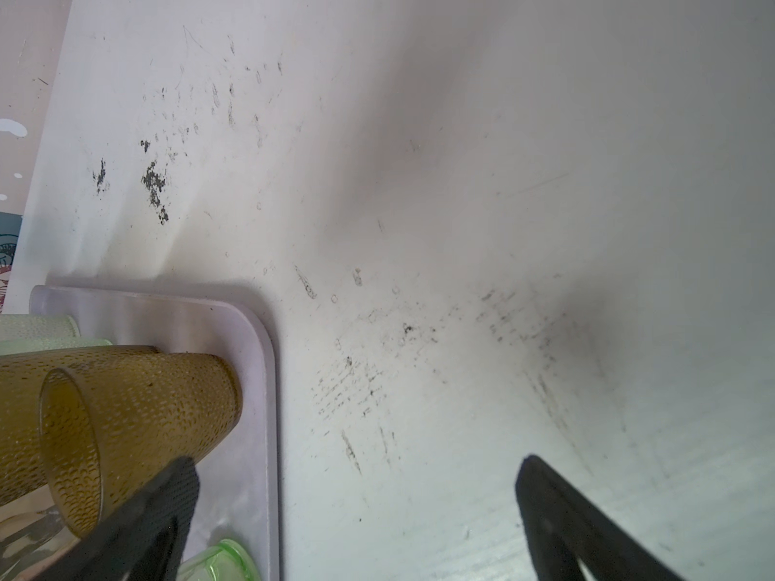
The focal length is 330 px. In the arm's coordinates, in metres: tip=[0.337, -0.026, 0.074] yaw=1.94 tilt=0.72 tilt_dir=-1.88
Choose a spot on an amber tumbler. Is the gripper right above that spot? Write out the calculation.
Amber tumbler: at (128, 414)
Where the gripper would land: (431, 402)
Gap right in the image ≈ -0.107 m
Gap up in the image ≈ -0.003 m
Image right, in the arm's axes = (cos(yaw), sin(yaw)) = (cos(1.94), sin(1.94)) = (-0.361, 0.933)
Image up, in the arm's axes = (-sin(yaw), cos(yaw)) = (-0.933, -0.361)
Move = gap right * image right + gap up * image up = -0.107 * (-0.361, 0.933) + (-0.003) * (-0.933, -0.361) = (0.041, -0.099) m
New position = tip + move = (0.337, -0.026) + (0.041, -0.099) = (0.378, -0.125) m
Length of the move = sqrt(0.041^2 + (-0.099)^2) = 0.107 m
Lined up (within 0.02 m)? 0.107 >= 0.02, so no
